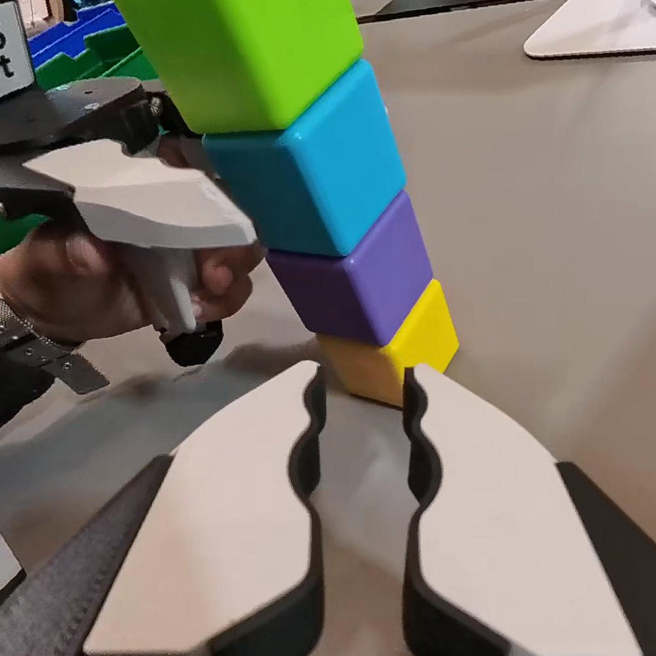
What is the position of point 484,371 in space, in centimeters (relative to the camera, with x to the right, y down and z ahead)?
(7.0, 2.1, 22.7)

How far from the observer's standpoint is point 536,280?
254 millimetres

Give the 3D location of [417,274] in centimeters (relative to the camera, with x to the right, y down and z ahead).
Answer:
(3.5, -1.9, 20.3)

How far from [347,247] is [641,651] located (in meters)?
0.136

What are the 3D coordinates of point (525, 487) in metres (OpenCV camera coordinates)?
(0.034, 0.027, 0.085)

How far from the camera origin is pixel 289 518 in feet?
0.263

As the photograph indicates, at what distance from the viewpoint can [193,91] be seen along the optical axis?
0.513 feet

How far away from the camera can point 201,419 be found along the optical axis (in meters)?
0.277

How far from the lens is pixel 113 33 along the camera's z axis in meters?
0.592

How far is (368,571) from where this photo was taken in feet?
0.595

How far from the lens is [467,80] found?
1.458 feet

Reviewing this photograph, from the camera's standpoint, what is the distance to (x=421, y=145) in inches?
15.62

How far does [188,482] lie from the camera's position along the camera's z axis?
8.9cm
